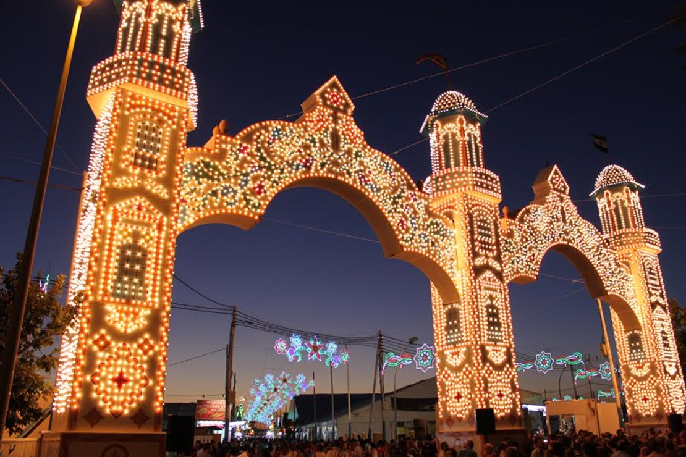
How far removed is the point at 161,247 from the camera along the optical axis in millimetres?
11102

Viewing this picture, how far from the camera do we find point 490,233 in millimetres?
17547

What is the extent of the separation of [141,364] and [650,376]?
19.3 meters

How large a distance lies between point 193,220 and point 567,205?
1461 cm

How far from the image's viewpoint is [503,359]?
16.4m

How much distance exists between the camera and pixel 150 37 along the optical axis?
40.1 feet

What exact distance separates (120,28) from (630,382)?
21268 millimetres

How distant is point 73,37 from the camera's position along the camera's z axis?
8.96 m

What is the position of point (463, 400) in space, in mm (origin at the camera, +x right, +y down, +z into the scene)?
(3219, 4586, 15742)

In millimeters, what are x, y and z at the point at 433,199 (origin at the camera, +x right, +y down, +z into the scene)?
(2708, -878, 17672)

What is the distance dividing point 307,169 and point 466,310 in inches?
233

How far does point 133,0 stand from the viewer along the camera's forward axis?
12555 millimetres

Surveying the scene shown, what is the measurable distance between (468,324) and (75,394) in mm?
10094

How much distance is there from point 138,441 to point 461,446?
8811 millimetres

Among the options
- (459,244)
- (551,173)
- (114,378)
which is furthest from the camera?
(551,173)

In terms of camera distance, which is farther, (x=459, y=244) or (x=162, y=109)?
(x=459, y=244)

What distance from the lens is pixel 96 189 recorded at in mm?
11539

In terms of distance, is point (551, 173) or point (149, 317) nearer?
point (149, 317)

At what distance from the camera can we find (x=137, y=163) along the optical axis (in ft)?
37.1

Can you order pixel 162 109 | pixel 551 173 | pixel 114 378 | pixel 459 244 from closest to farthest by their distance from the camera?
pixel 114 378
pixel 162 109
pixel 459 244
pixel 551 173

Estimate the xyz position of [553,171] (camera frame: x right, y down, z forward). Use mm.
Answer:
(7602, -2065, 21344)

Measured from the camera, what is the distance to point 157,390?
412 inches

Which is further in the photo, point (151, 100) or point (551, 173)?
point (551, 173)
